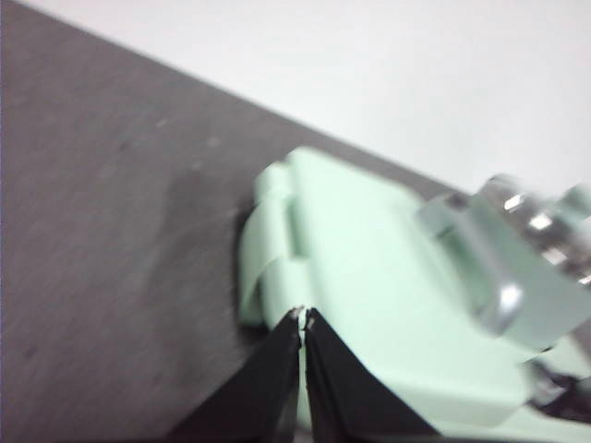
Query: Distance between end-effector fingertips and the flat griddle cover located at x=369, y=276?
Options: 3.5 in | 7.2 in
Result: 7.2 in
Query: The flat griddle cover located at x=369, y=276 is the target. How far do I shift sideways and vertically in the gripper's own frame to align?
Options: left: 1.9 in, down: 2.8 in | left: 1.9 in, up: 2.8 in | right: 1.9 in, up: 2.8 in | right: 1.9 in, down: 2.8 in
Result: right: 1.9 in, down: 2.8 in
